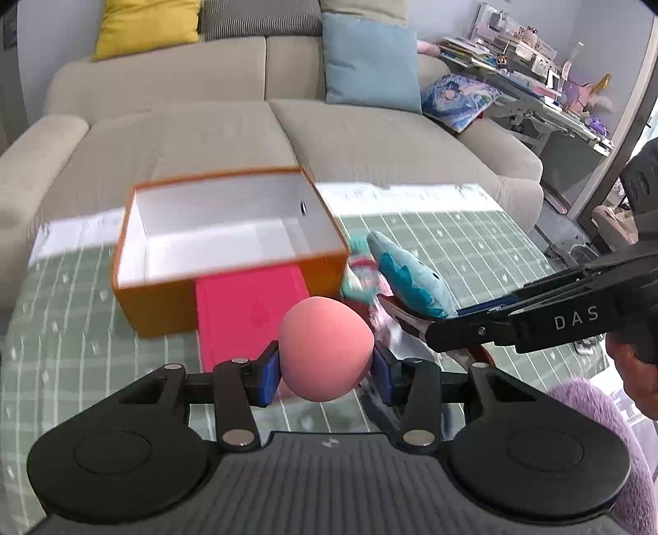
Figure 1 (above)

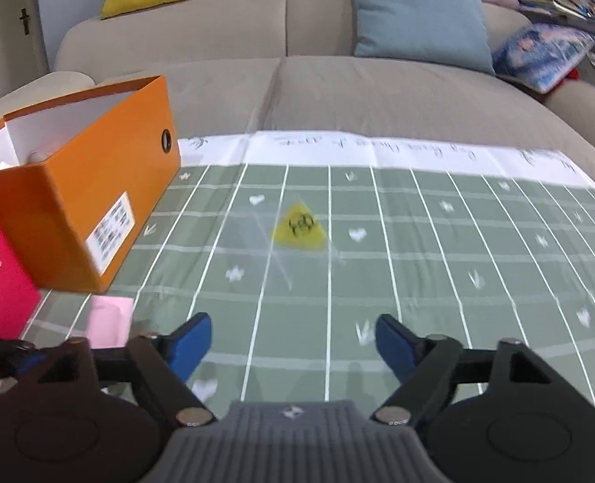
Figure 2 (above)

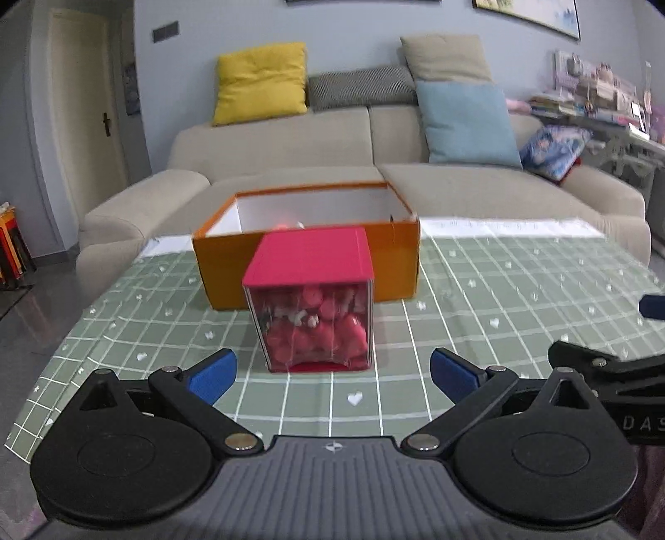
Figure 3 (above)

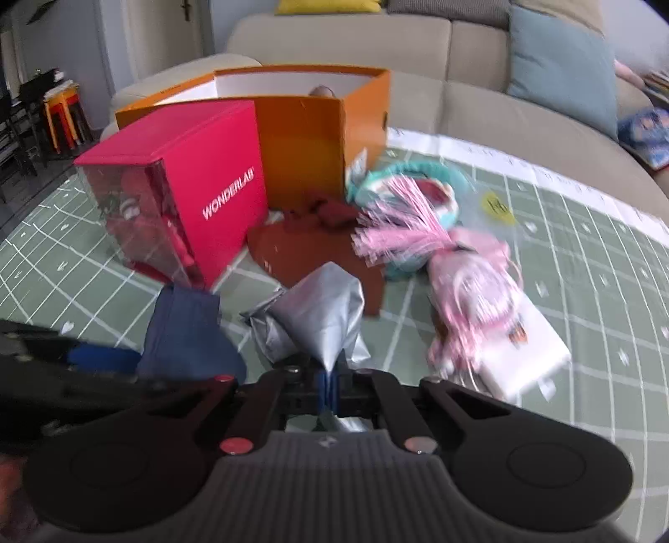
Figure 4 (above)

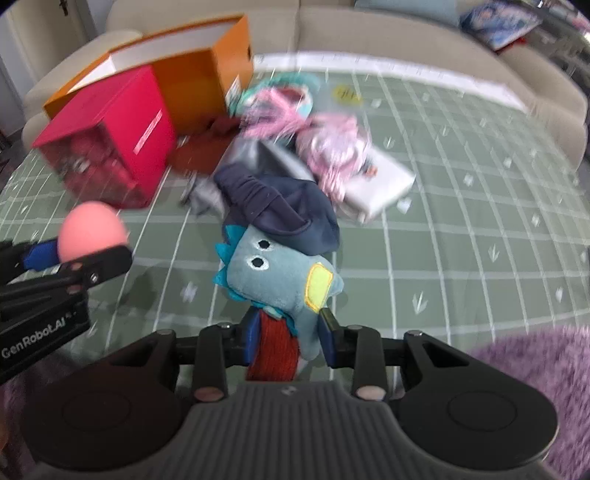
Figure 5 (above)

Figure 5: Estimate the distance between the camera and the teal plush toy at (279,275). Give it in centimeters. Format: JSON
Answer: {"result_cm": 13}
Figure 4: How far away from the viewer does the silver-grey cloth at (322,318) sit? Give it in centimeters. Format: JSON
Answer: {"result_cm": 13}
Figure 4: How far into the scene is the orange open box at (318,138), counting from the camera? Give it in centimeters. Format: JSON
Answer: {"result_cm": 23}
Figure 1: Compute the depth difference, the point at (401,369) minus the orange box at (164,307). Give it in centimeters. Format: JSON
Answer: {"result_cm": -21}
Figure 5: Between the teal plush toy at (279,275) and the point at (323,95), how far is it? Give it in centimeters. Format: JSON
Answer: {"result_cm": 34}
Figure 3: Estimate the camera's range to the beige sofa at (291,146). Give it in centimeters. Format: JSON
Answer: {"result_cm": 121}
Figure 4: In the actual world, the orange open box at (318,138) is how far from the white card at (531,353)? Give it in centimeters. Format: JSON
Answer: {"result_cm": 22}
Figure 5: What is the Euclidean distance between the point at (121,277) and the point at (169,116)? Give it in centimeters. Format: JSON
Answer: {"result_cm": 20}
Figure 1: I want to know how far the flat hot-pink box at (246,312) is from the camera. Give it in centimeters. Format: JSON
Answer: {"result_cm": 29}
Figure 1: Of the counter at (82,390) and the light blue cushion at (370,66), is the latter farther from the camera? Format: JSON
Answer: {"result": true}
